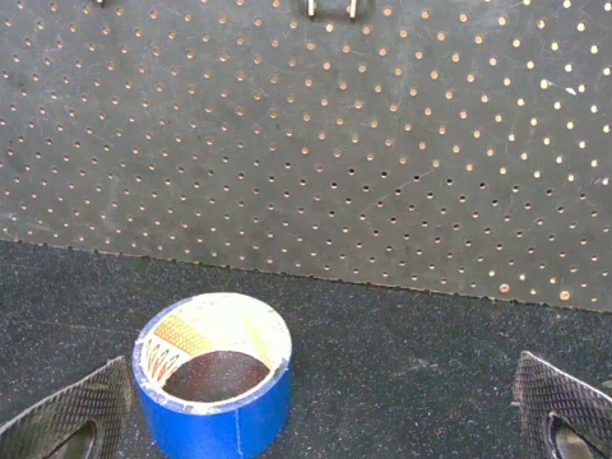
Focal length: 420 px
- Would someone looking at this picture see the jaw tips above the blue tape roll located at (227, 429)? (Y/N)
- Y.
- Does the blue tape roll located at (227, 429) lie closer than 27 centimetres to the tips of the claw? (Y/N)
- Y.
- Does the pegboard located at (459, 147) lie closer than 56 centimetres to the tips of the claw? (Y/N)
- Y.
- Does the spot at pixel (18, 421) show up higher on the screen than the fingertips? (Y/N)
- N.
